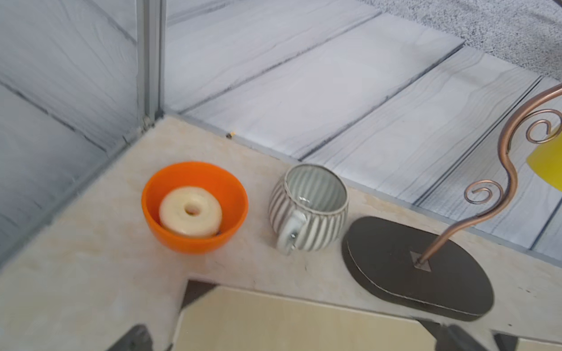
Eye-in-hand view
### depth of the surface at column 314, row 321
I'd estimate 325 millimetres.

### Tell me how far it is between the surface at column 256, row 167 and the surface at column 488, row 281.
Close to 360 millimetres.

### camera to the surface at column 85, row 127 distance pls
It's 391 millimetres away.

